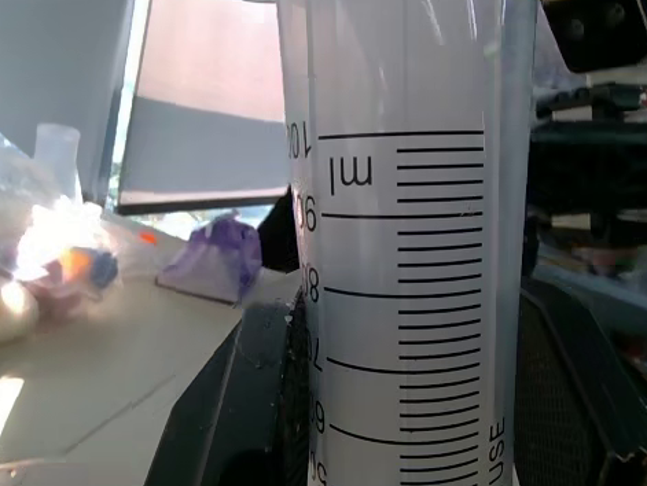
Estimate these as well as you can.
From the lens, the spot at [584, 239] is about 20.3 centimeters away.
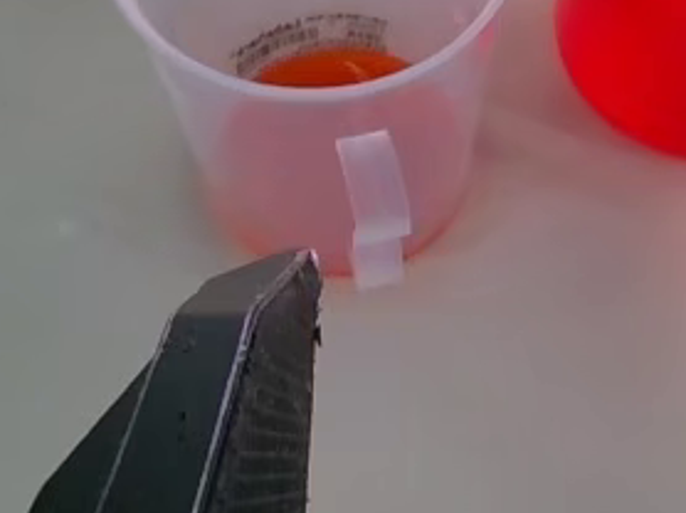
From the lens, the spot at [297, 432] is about 8.7 centimeters away.
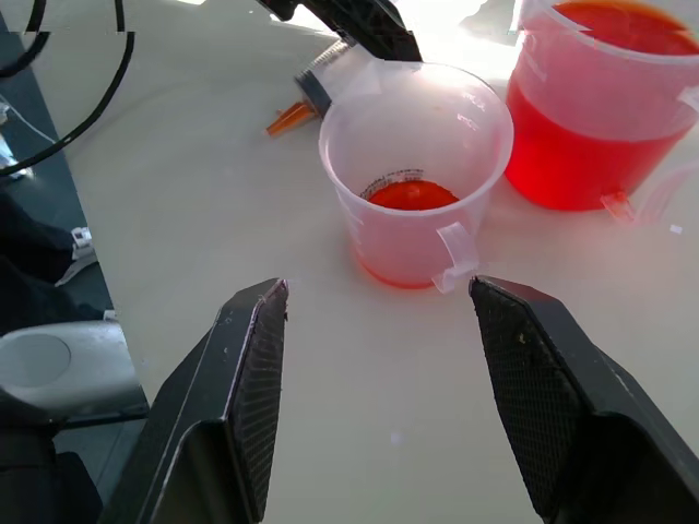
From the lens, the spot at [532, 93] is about 20.0 centimeters away.
